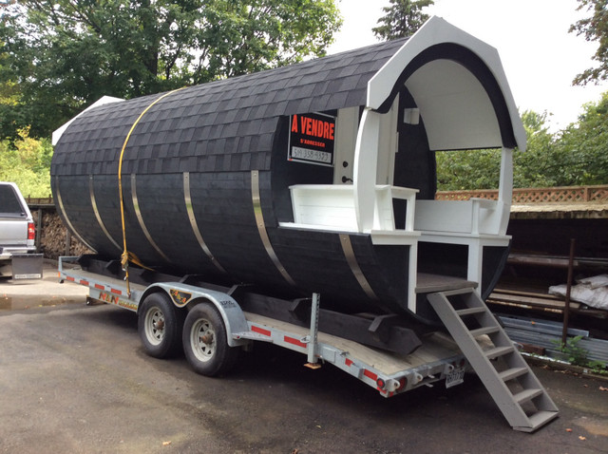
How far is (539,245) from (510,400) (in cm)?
368

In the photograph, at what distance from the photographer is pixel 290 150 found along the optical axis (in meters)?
5.05

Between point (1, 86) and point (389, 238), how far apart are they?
2074 cm

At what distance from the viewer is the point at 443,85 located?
19.2ft

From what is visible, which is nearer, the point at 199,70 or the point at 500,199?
the point at 500,199

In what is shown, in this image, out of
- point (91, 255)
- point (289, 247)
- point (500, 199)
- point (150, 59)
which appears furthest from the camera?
point (150, 59)

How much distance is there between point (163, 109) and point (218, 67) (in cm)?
986

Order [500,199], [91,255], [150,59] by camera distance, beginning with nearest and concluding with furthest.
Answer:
1. [500,199]
2. [91,255]
3. [150,59]

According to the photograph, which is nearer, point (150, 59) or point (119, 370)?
point (119, 370)

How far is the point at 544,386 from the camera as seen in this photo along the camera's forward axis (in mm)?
5691

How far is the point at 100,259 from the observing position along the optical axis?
831cm

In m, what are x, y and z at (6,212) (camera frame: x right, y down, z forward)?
(-6.31, -0.31, 10.79)

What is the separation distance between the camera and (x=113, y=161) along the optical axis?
6.77m

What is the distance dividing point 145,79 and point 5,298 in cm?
796

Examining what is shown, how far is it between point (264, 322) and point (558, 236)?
14.7 feet

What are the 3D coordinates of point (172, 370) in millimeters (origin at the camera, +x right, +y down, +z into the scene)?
(-1475, 1614, 5711)

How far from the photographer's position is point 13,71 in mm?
14383

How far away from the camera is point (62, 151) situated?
7797 millimetres

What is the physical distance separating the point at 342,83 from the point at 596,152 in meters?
10.3

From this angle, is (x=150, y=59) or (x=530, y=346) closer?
(x=530, y=346)

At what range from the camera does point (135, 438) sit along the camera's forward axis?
13.2 ft

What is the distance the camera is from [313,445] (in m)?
4.00

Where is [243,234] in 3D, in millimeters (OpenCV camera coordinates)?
(-624, 74, 5266)
